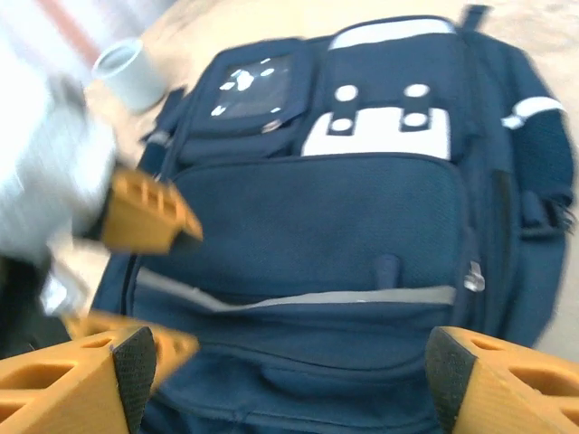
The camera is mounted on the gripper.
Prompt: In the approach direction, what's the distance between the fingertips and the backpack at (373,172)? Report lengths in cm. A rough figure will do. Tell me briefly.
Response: 17cm forward.

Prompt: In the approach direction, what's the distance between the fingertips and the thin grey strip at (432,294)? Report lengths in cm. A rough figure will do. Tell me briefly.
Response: 9cm forward.

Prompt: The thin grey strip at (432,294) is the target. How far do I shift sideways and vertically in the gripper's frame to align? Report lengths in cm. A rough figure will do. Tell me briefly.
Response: Move the gripper 8cm to the right and 5cm down.

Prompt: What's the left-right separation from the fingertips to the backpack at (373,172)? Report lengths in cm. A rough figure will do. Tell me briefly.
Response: It comes to 6cm to the right.

